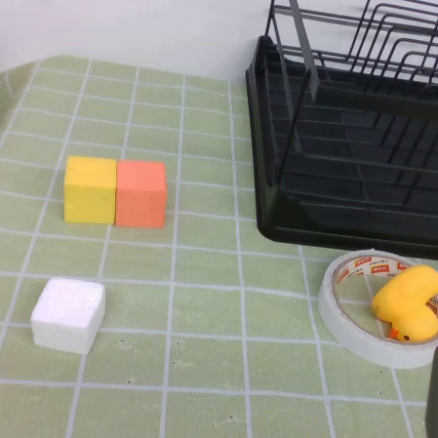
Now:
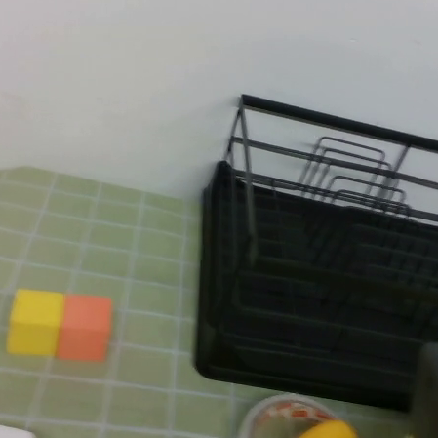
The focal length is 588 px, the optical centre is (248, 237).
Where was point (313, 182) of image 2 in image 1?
[362, 53]
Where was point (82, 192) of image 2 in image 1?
[120, 77]
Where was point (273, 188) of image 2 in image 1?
[321, 62]
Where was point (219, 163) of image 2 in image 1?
[260, 38]
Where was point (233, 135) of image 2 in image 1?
[273, 3]
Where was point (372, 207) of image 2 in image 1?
[429, 76]
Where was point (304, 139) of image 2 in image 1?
[351, 3]
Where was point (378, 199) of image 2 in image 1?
[436, 66]
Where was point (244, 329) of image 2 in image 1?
[307, 189]
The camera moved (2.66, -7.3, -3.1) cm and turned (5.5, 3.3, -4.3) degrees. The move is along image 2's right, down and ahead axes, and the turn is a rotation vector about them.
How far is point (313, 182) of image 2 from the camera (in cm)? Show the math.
Same point in image 1: (362, 53)
Lens distortion: small
Without the rotation = (362, 53) rotated by (-5.5, -3.3, 4.3) degrees = (336, 122)
Parallax in y = 122 - 182 = -60 px
Pixels from centre = 122 - 237 = -115 px
Depth = (focal length * move down - pixels from centre * move ahead) / parallax = (588 * (-7.3) - (-115) * (-3.1)) / (-60) = (-4292.4 - 356.5) / (-60) = -4648.9 / (-60) = 77.5 cm
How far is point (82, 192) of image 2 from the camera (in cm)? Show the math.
Same point in image 1: (120, 77)
Lens distortion: small
Without the rotation = (120, 77) rotated by (-5.5, -3.3, 4.3) degrees = (98, 124)
Parallax in y = 124 - 192 = -68 px
Pixels from centre = 124 - 237 = -113 px
Depth = (focal length * move down - pixels from centre * move ahead) / parallax = (588 * (-7.3) - (-113) * (-3.1)) / (-68) = (-4292.4 - 350.3) / (-68) = -4642.7 / (-68) = 68.3 cm
